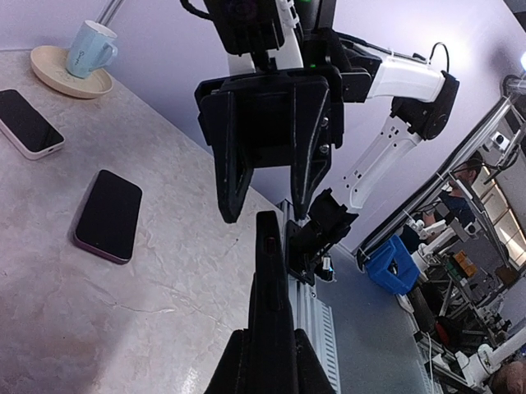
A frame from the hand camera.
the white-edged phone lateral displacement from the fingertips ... 32.5 centimetres left
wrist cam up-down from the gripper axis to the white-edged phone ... 4.8 centimetres up
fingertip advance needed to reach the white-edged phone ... 24.1 centimetres
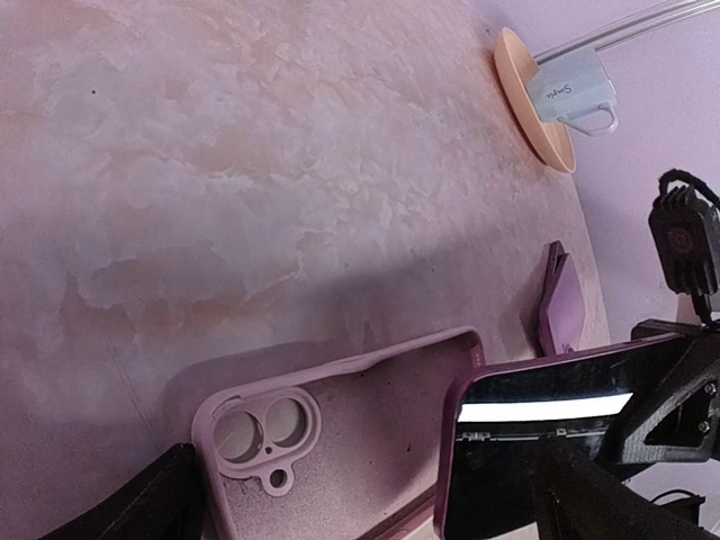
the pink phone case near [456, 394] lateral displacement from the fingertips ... 2.8 centimetres right
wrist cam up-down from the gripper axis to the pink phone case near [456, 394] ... 0.2 centimetres up
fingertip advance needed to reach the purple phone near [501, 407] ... 2.4 centimetres
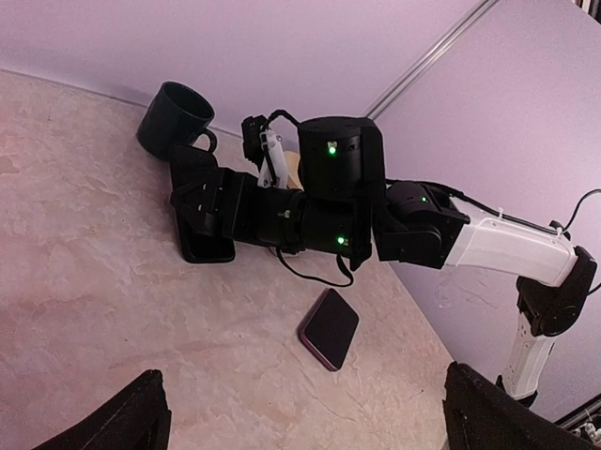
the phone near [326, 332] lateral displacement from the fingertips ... 3.3 centimetres right
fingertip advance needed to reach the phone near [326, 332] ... 25.6 centimetres
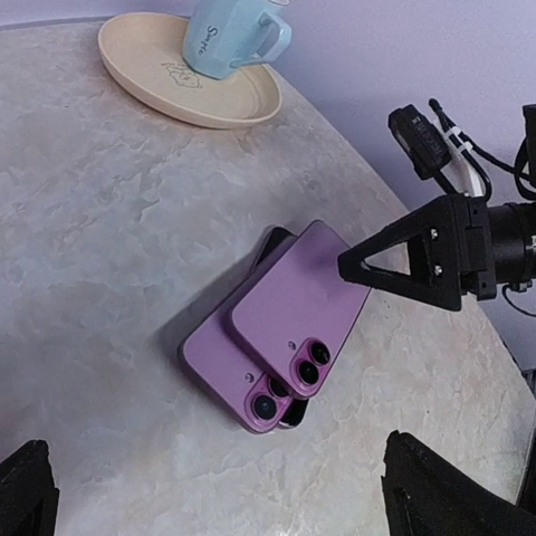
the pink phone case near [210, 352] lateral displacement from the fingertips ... 0.2 centimetres left
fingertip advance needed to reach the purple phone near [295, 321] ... 13.7 centimetres
